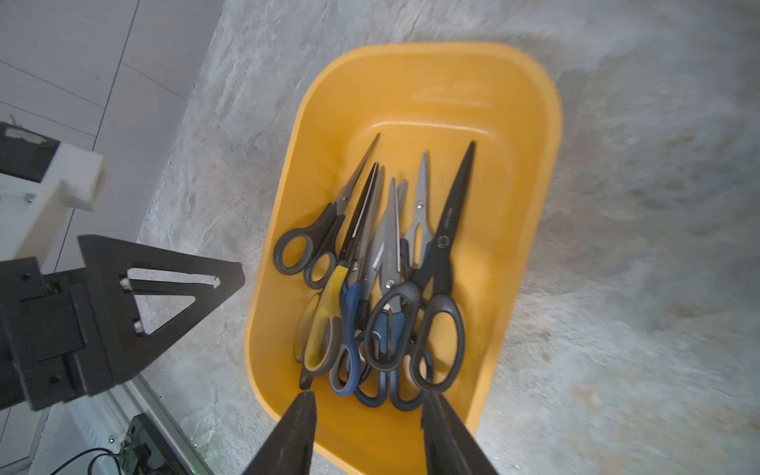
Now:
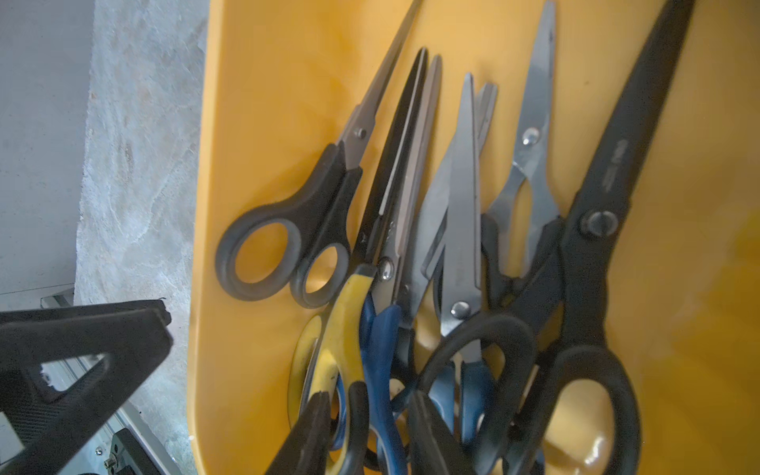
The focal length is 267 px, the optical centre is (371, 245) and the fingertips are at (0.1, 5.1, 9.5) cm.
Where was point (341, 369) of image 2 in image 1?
[329, 314]
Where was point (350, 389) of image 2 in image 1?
[333, 320]
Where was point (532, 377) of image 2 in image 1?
[419, 314]
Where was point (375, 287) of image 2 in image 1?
[349, 274]
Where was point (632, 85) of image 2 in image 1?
[453, 186]
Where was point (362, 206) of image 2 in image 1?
[344, 233]
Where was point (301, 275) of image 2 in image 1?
[314, 264]
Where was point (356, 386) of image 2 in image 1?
[337, 318]
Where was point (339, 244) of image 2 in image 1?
[330, 252]
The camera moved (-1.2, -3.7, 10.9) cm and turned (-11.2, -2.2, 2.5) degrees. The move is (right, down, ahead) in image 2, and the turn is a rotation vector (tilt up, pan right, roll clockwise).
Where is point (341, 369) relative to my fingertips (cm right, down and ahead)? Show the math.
In image 1: (329, 314)
Lens distortion: small
Corrected for the turn = (329, 314) rotated by (11.2, 2.2, -2.5) degrees = (342, 262)
Shift in y = 262 - 369 = -107 px
Pixels from centre = 262 - 245 = 17 px
Depth = (focal length * move down - pixels from centre * move ahead) / shift = (267 * (-3.7) - 17 * 10.9) / (-107) = (-987.9 - 185.3) / (-107) = -1173.2 / (-107) = 11.0 cm
Right of the camera ~ -1.2 cm
Down from the camera ~ 4.7 cm
From the fingertips = (right, down, depth) - fingertips = (-1.2, 4.7, 11.0) - (0.1, 5.1, 9.5) = (-1.3, -0.4, 1.5) cm
Between the fingers? maybe
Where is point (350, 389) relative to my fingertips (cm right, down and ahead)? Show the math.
In image 1: (333, 320)
Lens distortion: small
Corrected for the turn = (333, 320) rotated by (11.2, 2.2, -2.5) degrees = (347, 267)
Shift in y = 267 - 389 = -122 px
Pixels from centre = 267 - 245 = 22 px
Depth = (focal length * move down - pixels from centre * move ahead) / shift = (267 * (-3.7) - 22 * 10.9) / (-122) = (-987.9 - 239.8) / (-122) = -1227.7 / (-122) = 10.1 cm
Right of the camera ~ -0.8 cm
Down from the camera ~ 5.1 cm
From the fingertips = (right, down, depth) - fingertips = (-0.8, 5.1, 10.1) - (0.1, 5.1, 9.5) = (-0.9, 0.0, 0.6) cm
Between the fingers? maybe
